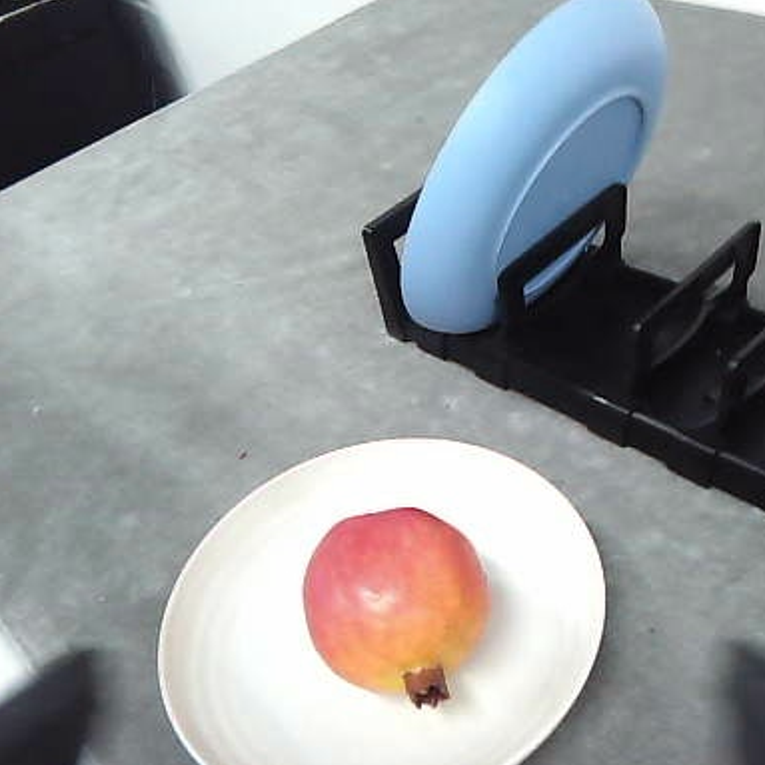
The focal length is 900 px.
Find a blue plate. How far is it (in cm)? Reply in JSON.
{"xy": [558, 124], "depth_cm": 41.7}
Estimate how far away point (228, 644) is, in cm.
41.9
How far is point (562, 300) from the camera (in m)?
0.54
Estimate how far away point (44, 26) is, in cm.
153.5
